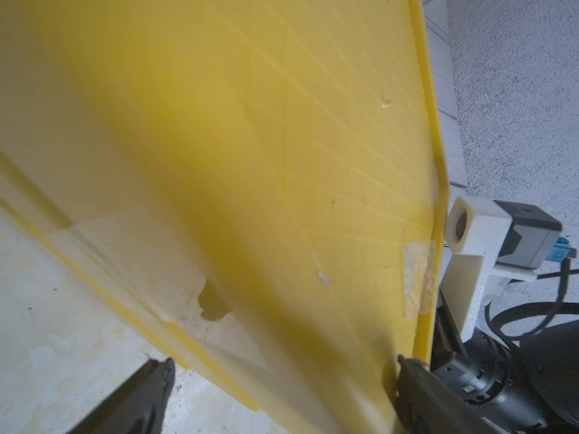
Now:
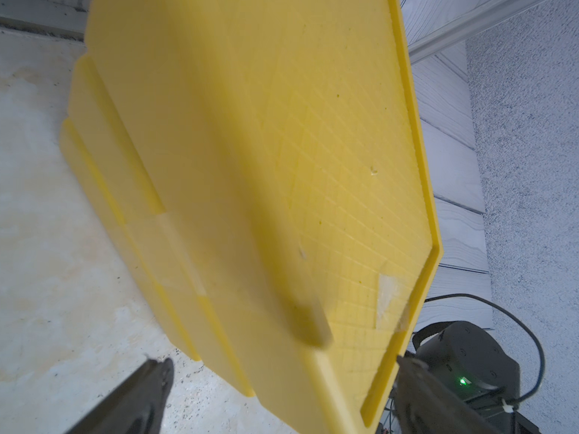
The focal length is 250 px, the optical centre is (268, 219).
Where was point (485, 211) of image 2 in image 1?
[467, 184]
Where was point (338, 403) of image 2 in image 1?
moved
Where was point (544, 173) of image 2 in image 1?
[527, 140]
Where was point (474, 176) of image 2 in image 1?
[456, 148]
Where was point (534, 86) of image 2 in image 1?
[519, 45]
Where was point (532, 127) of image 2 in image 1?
[516, 92]
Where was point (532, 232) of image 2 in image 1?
[514, 203]
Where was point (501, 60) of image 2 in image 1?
[485, 17]
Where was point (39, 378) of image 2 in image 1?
out of view
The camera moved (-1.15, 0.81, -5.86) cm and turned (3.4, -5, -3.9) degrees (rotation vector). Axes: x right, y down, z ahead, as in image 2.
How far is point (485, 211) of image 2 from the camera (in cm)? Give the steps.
Same point in image 1: (467, 184)
Lens distortion: small
Without the rotation = (467, 184) rotated by (-3.4, 5, 3.9) degrees = (506, 212)
Disparity in x = 506 - 485 = 21 px
Pixels from centre = 506 - 268 = 238 px
Depth = (focal length × move right - pixels from centre × move ahead) / disparity = (250 × (-1.15) - 238 × (-5.86)) / 21 = (-287.5 - (-1394.68)) / 21 = 1107.18 / 21 = 52.7 cm
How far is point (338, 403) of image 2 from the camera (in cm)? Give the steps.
Same point in image 1: it moved, so can't triangulate
Depth ≈ 10.2 cm
